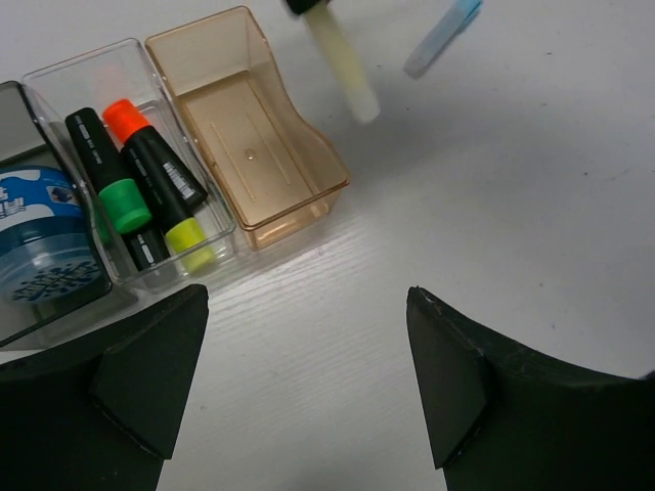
What distance lies between the amber bin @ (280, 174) and the tips of the gripper? [centimetres] Roughly is fine. Don't use digits. Twenty centimetres
What distance lies between the yellow cap and the tips of the gripper? [centimetres] Roughly is fine. Don't use digits. Seventeen centimetres
